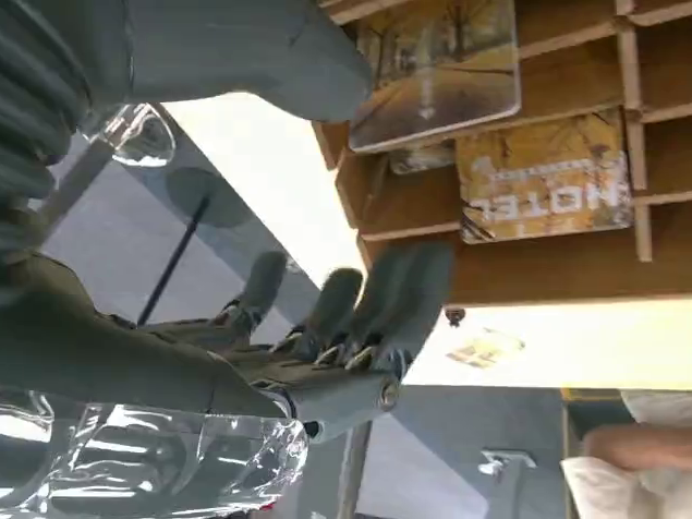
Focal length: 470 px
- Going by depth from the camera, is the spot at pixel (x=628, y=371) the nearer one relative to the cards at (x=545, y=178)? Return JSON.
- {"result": false}
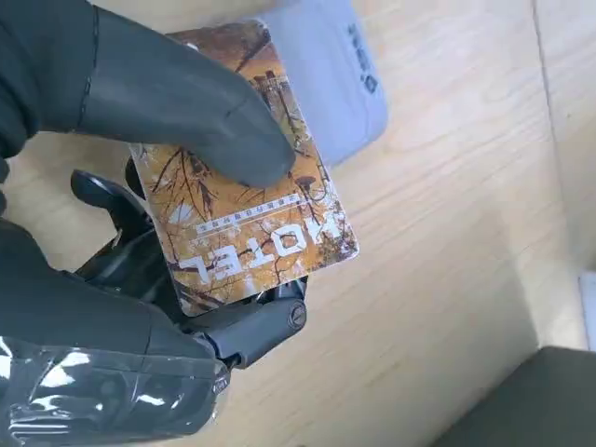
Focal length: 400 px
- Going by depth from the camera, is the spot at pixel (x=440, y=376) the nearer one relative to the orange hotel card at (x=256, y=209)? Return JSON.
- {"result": false}
